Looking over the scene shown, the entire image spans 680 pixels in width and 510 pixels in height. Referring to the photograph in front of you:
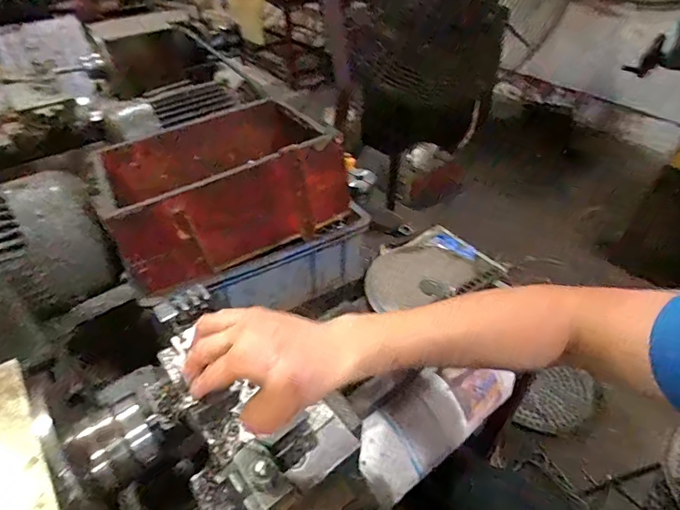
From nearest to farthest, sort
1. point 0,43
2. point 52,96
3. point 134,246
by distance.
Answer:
1. point 134,246
2. point 52,96
3. point 0,43

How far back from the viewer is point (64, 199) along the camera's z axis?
1.931 ft

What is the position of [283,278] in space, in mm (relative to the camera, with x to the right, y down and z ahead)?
(-98, 42, 761)

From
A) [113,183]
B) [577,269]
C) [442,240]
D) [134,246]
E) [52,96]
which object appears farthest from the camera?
[577,269]

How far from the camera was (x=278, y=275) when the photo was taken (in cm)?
75.2

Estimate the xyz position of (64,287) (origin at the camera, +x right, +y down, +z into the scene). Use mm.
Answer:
(-381, 45, 599)

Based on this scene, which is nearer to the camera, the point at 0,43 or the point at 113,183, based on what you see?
the point at 113,183

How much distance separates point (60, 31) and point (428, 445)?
2.691m

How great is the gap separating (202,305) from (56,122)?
30.72 inches

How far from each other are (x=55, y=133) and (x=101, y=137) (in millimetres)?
97

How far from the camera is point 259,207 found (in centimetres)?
65.5

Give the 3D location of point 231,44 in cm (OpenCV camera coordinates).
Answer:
(-32.9, -63.9, 131.7)

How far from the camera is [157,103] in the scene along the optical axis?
0.936 meters

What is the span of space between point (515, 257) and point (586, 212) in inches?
18.13

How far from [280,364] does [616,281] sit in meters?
1.994

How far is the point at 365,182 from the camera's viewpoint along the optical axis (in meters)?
0.953

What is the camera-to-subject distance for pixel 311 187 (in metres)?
0.680

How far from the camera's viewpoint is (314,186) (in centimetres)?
68.2

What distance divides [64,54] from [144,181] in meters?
2.146

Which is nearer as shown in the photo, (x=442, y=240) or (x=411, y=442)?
(x=411, y=442)

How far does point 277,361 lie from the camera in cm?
31.3

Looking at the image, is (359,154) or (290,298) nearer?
(290,298)

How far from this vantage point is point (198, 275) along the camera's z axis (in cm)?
65.5
